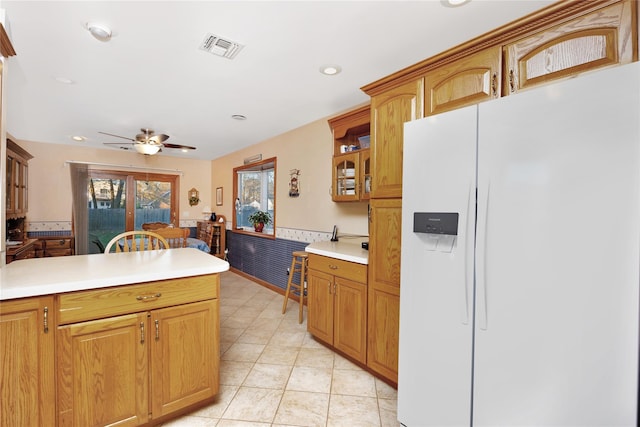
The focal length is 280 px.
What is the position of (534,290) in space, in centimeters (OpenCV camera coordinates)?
(82, 29, 108)

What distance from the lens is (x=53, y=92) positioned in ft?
9.49

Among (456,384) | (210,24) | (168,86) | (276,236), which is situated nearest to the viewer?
(456,384)

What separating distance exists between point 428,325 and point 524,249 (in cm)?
59

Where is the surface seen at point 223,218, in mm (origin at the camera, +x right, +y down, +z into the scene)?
(-2086, 108, 6125)

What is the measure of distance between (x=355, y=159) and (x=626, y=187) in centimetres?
211

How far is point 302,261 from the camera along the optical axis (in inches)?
131

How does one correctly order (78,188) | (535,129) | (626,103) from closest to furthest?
(626,103) < (535,129) < (78,188)

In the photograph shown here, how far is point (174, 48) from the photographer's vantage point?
2.06 m

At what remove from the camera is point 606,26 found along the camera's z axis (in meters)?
1.19

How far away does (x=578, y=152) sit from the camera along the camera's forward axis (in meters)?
0.99

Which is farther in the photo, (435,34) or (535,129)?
(435,34)

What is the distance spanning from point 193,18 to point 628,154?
2181 millimetres

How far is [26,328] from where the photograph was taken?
4.12ft

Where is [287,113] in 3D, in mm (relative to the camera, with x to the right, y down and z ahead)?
(-397, -1221, 3461)

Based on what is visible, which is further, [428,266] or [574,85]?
[428,266]

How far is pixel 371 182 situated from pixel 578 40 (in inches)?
51.2

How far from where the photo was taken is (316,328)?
107 inches

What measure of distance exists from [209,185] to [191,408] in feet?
18.5

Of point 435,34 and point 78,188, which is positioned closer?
point 435,34

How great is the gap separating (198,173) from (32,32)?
15.7ft

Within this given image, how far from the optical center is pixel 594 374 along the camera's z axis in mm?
941

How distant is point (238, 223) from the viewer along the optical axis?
580 centimetres
